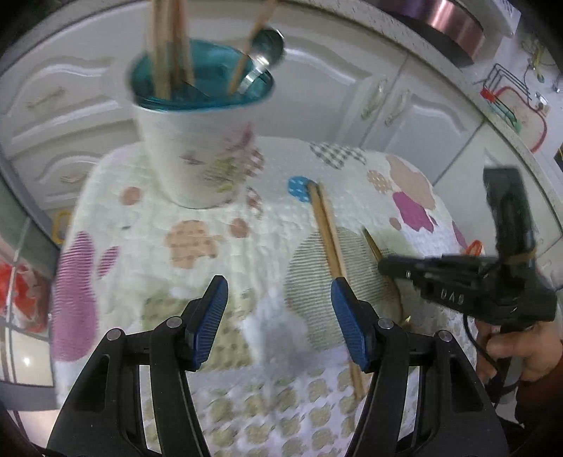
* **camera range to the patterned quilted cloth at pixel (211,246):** 19 centimeters
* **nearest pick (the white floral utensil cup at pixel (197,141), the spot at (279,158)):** the white floral utensil cup at pixel (197,141)
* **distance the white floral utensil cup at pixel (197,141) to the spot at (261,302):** 13 centimeters
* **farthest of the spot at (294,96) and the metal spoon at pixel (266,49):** the spot at (294,96)
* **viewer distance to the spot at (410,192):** 32 centimeters
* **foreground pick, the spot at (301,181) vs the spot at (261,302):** the spot at (261,302)
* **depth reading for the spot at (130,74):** 10 centimeters
